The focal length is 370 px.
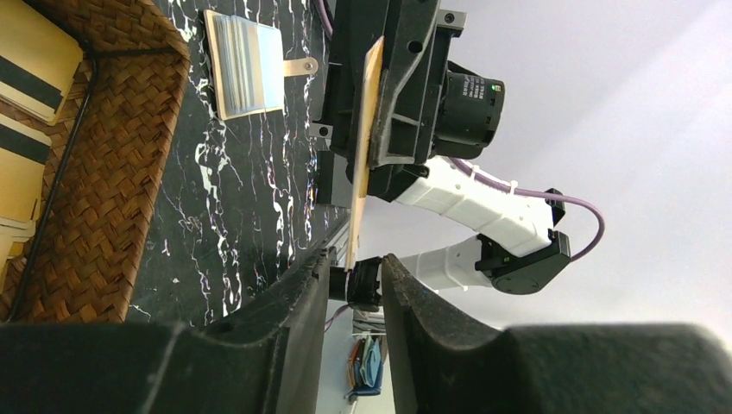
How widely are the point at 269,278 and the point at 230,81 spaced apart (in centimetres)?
27.1

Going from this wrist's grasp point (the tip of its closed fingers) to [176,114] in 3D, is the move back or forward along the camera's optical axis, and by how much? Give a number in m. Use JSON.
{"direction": "forward", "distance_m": 0.076}

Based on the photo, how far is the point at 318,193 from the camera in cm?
69.7

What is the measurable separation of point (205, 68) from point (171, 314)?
0.778 feet

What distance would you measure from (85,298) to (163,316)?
0.14 meters

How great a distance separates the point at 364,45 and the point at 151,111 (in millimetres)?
137

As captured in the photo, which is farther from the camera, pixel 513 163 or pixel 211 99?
pixel 513 163

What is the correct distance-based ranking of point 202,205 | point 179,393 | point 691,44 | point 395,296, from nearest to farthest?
point 179,393
point 395,296
point 202,205
point 691,44

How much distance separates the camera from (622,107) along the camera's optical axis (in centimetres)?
73.1

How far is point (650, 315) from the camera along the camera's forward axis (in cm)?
83.3

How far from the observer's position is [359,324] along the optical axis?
3.395 ft

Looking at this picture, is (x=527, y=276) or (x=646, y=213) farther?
(x=646, y=213)

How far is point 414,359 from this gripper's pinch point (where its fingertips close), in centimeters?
8.1

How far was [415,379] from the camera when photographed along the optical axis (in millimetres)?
71

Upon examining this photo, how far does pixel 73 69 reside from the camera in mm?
231

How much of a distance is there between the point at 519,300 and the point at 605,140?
0.41 meters

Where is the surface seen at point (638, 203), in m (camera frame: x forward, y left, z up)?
(0.773, -0.585, 0.014)

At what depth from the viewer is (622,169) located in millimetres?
763

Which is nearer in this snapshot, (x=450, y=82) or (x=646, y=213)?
(x=450, y=82)

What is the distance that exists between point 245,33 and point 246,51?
18mm

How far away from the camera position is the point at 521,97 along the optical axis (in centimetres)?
77.2

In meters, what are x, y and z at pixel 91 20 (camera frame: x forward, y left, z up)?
(0.217, 0.158, 0.113)

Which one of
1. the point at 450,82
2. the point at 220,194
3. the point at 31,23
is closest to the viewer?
the point at 31,23

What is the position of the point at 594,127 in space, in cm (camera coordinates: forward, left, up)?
(75.5, -48.0, 17.1)

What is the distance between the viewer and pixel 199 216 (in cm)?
37.2

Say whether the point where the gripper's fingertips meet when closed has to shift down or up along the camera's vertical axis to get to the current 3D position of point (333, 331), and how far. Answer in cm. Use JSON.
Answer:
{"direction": "down", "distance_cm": 25.1}

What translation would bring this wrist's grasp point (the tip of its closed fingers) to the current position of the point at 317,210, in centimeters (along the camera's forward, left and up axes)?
(54.6, 7.6, 1.7)
